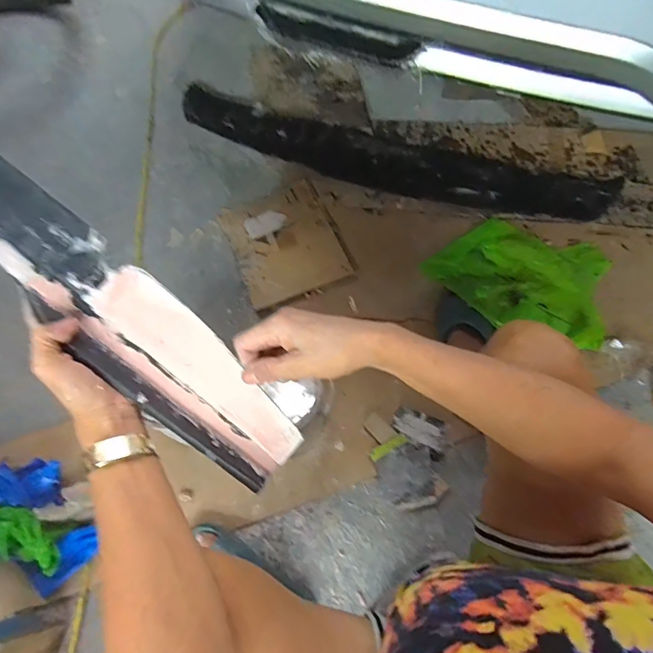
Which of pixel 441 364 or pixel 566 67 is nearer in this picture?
pixel 441 364

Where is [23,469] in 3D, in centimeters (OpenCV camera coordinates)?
(-58.0, 27.5, 79.9)

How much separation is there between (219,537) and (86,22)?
1679mm

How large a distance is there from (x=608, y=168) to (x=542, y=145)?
177mm

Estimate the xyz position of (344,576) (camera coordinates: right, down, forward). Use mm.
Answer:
(32, 454, 755)

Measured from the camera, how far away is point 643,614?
23.1 centimetres

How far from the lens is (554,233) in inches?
40.16

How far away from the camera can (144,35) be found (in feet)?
4.982

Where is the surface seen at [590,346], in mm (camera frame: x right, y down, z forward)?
(565, 43, 893)

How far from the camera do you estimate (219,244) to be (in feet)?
3.424

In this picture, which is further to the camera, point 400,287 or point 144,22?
point 144,22

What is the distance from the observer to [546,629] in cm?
24.5

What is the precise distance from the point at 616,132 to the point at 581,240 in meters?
0.360

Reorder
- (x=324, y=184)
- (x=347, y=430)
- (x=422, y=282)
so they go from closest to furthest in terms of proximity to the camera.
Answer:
1. (x=347, y=430)
2. (x=422, y=282)
3. (x=324, y=184)

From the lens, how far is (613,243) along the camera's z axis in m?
1.002

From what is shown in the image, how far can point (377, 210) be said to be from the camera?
1.064 metres

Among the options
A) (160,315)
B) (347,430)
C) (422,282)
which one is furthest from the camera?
(422,282)

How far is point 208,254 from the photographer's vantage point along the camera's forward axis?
1028 mm

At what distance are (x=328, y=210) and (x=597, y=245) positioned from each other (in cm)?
65.5

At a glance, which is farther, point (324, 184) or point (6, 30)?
point (6, 30)

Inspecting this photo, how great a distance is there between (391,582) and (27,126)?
1.469 m

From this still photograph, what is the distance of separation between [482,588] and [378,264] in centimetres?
74.4

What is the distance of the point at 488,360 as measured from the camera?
0.371 metres
